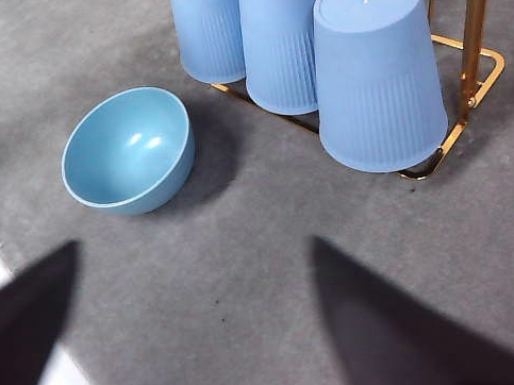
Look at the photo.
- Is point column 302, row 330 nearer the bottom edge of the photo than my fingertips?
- yes
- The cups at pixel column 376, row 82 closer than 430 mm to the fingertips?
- yes
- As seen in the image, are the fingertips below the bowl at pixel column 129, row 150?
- yes
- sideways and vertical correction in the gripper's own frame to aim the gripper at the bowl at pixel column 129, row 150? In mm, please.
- left: 61 mm and down: 103 mm
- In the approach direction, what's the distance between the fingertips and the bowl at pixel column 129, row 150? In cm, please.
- 31.7 cm
